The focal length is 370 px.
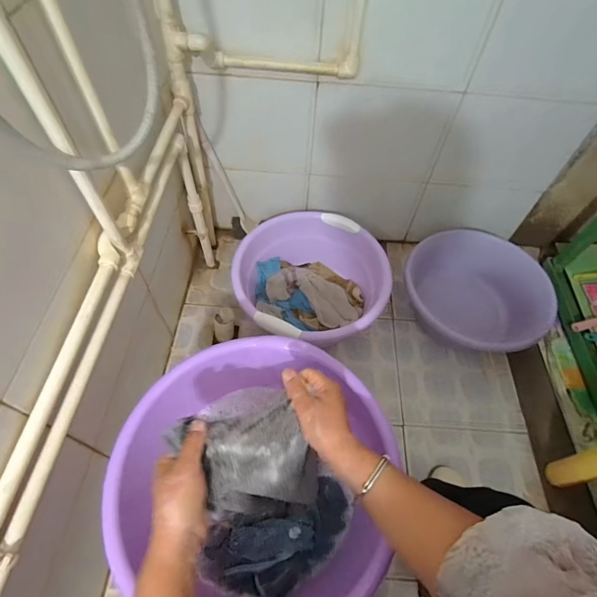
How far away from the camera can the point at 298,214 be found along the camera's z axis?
3.442 feet

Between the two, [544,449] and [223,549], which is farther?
[544,449]

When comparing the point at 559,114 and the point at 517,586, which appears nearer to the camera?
the point at 517,586

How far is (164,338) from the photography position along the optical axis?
91.7 cm

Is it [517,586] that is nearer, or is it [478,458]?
[517,586]

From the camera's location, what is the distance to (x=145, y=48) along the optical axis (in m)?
0.395

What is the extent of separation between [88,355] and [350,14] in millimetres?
752

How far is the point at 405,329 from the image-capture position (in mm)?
1022

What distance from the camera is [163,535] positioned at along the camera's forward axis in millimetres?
338

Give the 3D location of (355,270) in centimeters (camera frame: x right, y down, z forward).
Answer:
(16.1, -7.8, 104.5)

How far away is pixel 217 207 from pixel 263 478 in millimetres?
910

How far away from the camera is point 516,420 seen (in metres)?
0.890

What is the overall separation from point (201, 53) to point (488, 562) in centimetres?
87.4

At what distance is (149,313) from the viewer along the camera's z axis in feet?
2.694

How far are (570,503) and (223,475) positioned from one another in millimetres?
791

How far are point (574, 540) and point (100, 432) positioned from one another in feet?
2.151

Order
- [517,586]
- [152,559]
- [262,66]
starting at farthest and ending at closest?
[262,66] → [152,559] → [517,586]

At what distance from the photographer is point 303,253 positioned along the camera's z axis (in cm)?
112.6

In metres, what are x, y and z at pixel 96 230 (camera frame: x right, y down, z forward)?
(-0.306, -0.104, 0.565)

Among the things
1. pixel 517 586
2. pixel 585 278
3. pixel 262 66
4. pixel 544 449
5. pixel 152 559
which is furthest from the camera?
pixel 585 278

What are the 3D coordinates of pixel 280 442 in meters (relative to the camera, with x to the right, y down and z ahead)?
(-0.021, 0.169, 0.436)

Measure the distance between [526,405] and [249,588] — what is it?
0.779 metres

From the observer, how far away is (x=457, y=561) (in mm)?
317
